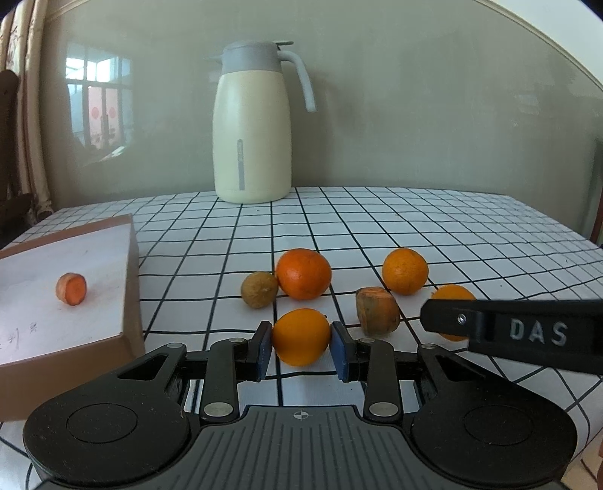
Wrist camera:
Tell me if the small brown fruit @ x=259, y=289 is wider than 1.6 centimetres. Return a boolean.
True

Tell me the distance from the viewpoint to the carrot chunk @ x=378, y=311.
16.4 centimetres.

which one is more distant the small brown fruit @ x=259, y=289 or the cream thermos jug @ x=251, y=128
The cream thermos jug.

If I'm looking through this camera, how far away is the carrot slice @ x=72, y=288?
18.3 centimetres.

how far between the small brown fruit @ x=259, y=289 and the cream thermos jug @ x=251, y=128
29.2 centimetres.

